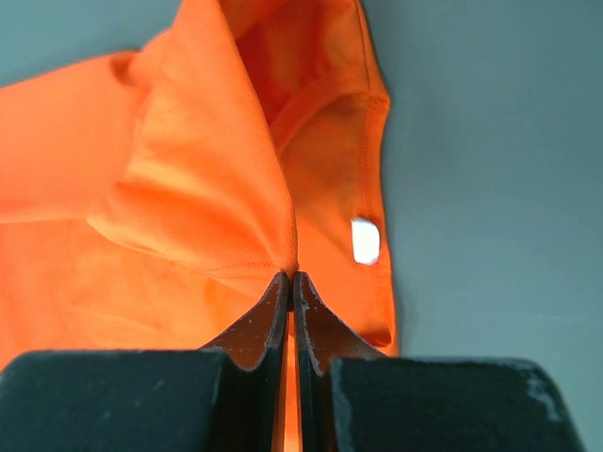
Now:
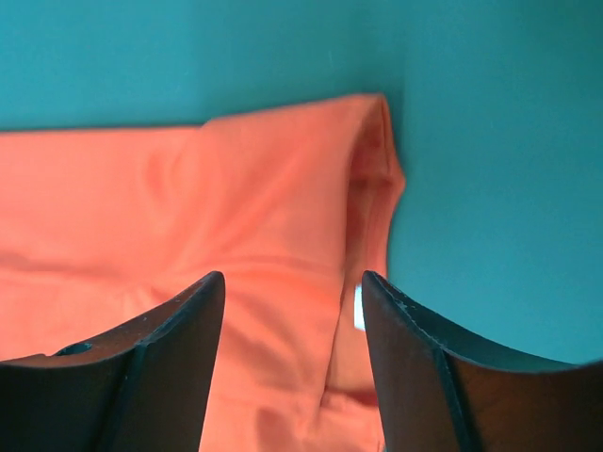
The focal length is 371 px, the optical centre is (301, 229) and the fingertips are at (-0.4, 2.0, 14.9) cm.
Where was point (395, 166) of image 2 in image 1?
[377, 83]
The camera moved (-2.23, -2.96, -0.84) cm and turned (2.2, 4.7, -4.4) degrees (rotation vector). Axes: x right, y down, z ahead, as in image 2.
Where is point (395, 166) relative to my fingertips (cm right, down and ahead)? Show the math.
Same point in image 1: (377, 83)
Lens distortion: small
Without the rotation = (377, 83) rotated by (-2.2, -4.7, 4.4) degrees = (355, 106)
Disparity in y = 106 - 166 = -60 px
Pixels from centre = 106 - 229 = -123 px
Depth = (focal length * move down - pixels from centre * move ahead) / disparity = (371 * (-2.96) - (-123) * (-0.84)) / (-60) = (-1098.16 - 103.32) / (-60) = -1201.48 / (-60) = 20.0 cm
Right of the camera = (x - centre x) * depth / focal length = (395 - 301) * 20.0 / 371 = 5.1 cm
Down from the camera = (y - centre y) * depth / focal length = (166 - 229) * 20.0 / 371 = -3.4 cm
From the fingertips = (right, down, depth) - fingertips = (5.1, -3.4, 20.0) - (-0.4, 2.0, 14.9) = (5.5, -5.4, 5.1) cm
Between the fingers? no
